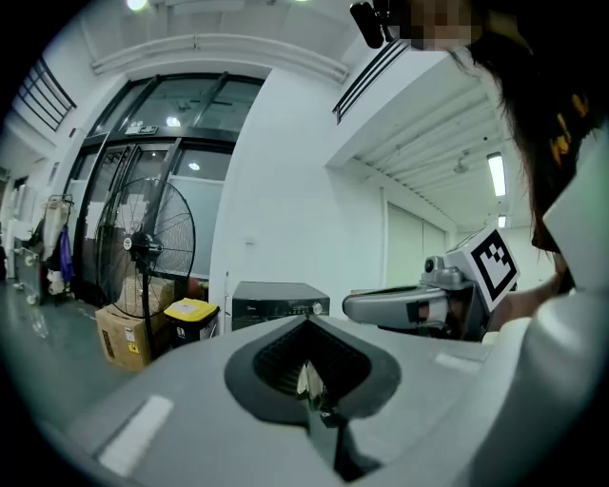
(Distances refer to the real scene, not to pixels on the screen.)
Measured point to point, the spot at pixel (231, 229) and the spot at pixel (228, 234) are 6 cm apart.
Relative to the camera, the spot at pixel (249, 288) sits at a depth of 93 cm.
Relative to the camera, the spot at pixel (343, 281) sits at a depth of 181 cm.
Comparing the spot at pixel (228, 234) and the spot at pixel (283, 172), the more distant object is the spot at pixel (283, 172).
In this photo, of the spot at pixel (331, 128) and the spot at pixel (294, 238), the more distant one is the spot at pixel (331, 128).
